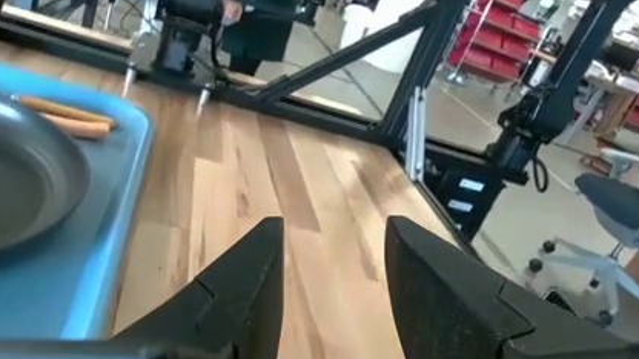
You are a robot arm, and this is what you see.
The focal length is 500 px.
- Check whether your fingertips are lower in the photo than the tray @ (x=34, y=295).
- No.
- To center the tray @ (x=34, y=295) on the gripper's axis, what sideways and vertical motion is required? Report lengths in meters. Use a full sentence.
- To line the gripper up with the tray @ (x=34, y=295) in its own frame, it should move 0.174 metres to the left and 0.133 metres down.
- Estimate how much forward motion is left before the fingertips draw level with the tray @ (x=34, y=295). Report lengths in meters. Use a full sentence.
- In the pointing direction, the distance still to close between the jaws and the tray @ (x=34, y=295) is 0.164 metres.
